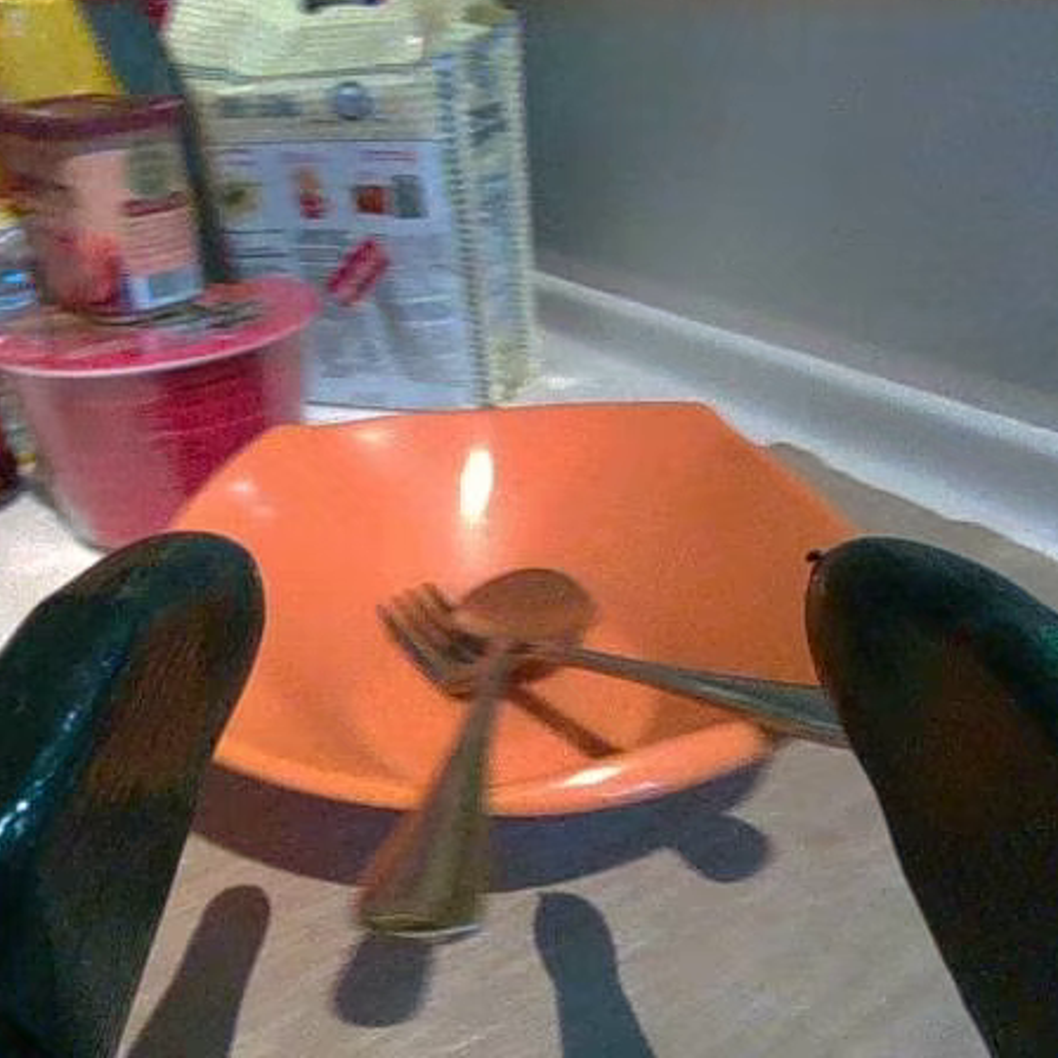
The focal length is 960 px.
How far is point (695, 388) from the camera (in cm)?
49.9
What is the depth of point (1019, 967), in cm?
7.1
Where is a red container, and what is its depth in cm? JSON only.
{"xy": [138, 409], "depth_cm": 35.2}
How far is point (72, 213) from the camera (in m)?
0.37
